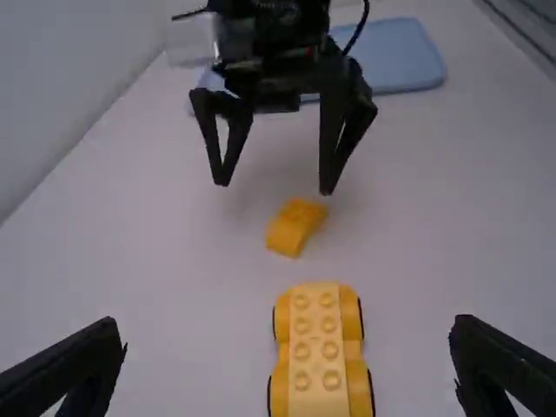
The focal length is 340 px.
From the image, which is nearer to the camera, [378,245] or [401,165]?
[378,245]

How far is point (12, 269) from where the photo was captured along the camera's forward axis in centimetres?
35.0

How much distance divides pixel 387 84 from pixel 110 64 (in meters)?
0.507

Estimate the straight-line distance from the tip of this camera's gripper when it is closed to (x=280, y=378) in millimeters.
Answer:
110

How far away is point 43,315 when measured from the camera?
0.977 feet

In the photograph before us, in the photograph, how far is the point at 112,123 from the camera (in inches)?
22.03

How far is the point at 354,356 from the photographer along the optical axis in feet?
0.642

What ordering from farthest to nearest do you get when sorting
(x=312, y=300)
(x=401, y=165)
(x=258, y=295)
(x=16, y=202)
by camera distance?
(x=16, y=202)
(x=401, y=165)
(x=258, y=295)
(x=312, y=300)

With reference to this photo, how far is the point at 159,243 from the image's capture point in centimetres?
33.6

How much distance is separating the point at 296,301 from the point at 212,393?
0.086 m

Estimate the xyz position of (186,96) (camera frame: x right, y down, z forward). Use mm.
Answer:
(-171, -198, 582)

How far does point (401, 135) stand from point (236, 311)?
0.272 meters

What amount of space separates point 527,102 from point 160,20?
30.30 inches

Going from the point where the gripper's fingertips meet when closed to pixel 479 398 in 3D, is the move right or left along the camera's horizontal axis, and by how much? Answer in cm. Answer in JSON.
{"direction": "right", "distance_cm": 4.7}

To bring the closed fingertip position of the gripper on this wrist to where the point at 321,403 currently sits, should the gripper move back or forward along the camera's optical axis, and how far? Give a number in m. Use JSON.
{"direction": "forward", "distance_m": 0.078}

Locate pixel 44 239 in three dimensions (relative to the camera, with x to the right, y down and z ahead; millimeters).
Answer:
(-269, 31, 375)

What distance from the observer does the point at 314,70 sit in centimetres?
21.9

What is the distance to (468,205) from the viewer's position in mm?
301

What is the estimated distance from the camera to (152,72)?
70.2 centimetres

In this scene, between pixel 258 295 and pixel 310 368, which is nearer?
pixel 310 368

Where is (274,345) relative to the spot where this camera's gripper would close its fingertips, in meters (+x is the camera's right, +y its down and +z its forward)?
(-0.009, 0.061, 0.147)

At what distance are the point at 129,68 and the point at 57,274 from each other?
0.503 meters

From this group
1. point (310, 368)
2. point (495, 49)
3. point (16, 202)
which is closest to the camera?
point (310, 368)

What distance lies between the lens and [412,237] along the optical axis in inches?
11.29

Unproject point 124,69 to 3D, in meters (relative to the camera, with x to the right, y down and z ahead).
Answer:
(-0.319, -0.282, 0.667)

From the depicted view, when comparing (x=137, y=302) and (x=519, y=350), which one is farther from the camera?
(x=137, y=302)

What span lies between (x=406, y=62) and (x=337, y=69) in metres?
0.355
